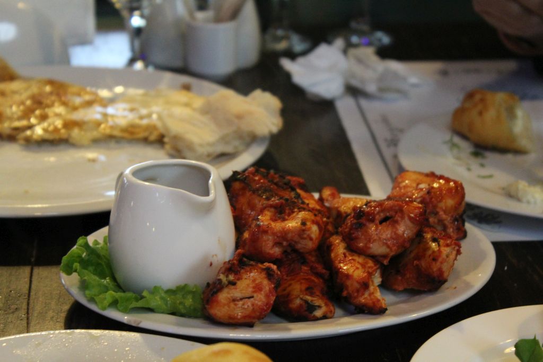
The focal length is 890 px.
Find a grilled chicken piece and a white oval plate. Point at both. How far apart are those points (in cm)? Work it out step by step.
Grilled chicken piece: pixel (274, 213), depth ≈ 53.2 cm
White oval plate: pixel (343, 319), depth ≈ 50.2 cm
Offset across the image ≈ 7.0 cm
Depth offset = 53.2 − 50.2 = 3.0 cm
Straight-line distance = √(offset across the image² + depth offset²) = √(7.0² + 3.0²) = 7.6 cm
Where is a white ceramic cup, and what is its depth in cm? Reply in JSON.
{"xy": [170, 224], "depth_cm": 50.3}
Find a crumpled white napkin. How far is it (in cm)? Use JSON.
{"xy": [349, 71], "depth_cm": 100.7}
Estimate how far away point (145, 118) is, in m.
0.806
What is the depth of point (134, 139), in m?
0.779
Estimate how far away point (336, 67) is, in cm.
101.8
